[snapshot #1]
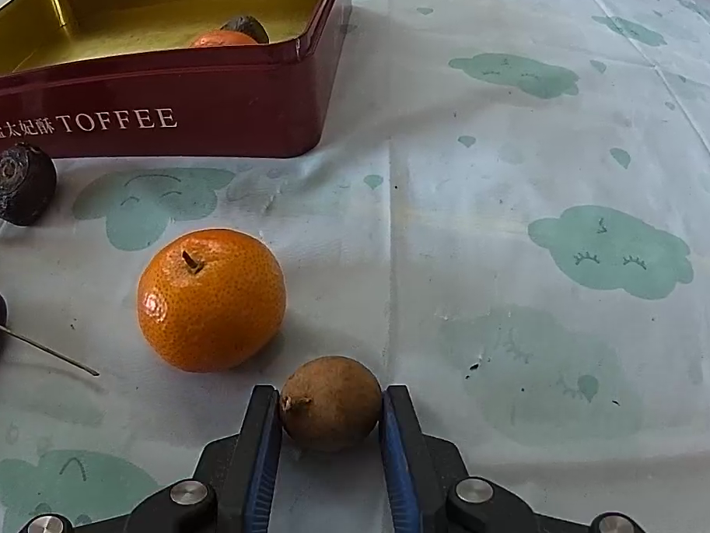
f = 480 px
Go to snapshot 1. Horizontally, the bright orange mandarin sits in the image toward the left.
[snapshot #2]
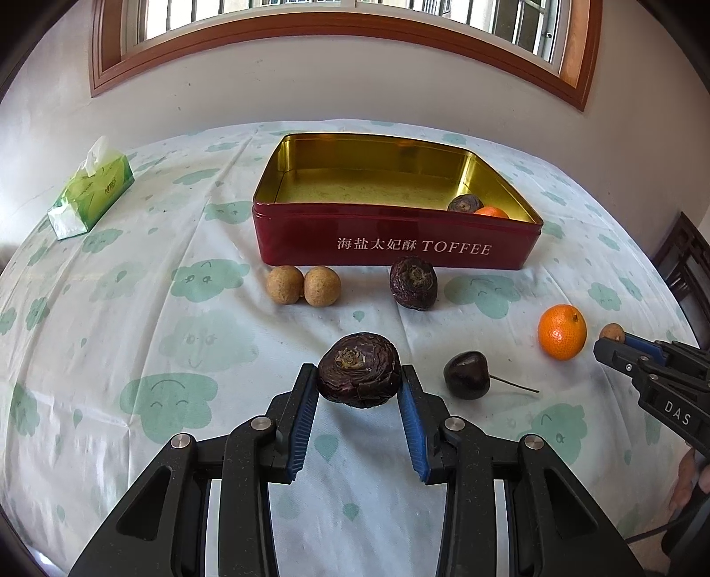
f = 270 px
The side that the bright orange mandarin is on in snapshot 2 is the right.
